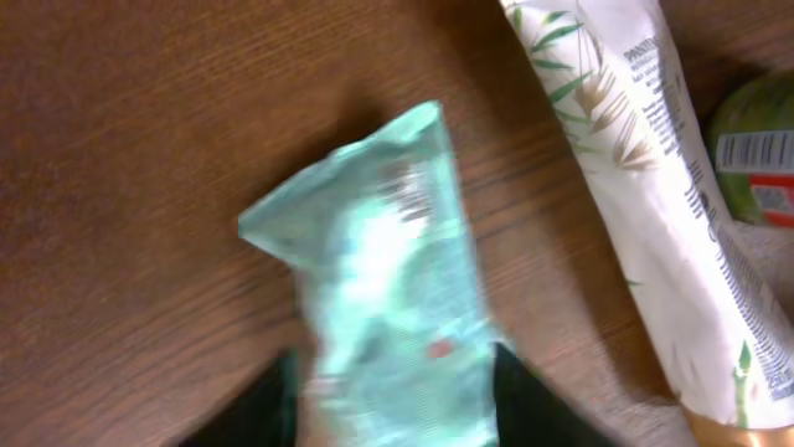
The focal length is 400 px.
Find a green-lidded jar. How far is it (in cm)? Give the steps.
Pixel: (751, 129)
Endpoints: (749, 83), (749, 222)
Size in pixels = 222 − 83 = 139 px
Real size ≈ 5.7 cm
Distance = focal length × real size ÷ size in pixels = 400 × 5.7 ÷ 139 = 16.4 cm
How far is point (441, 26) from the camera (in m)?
0.160
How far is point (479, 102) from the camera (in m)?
0.166
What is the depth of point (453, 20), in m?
0.160
